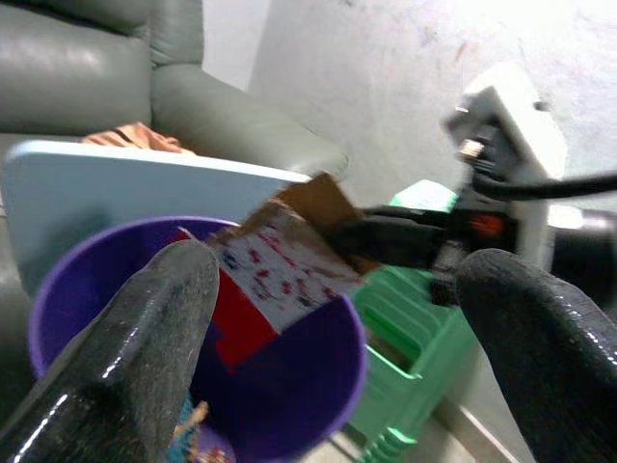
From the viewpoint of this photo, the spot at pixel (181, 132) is 34.8 in away.
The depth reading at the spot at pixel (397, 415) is 31.9 in.
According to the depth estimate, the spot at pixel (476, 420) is 40.0 in from the camera.
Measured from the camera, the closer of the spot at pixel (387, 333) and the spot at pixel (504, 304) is the spot at pixel (504, 304).
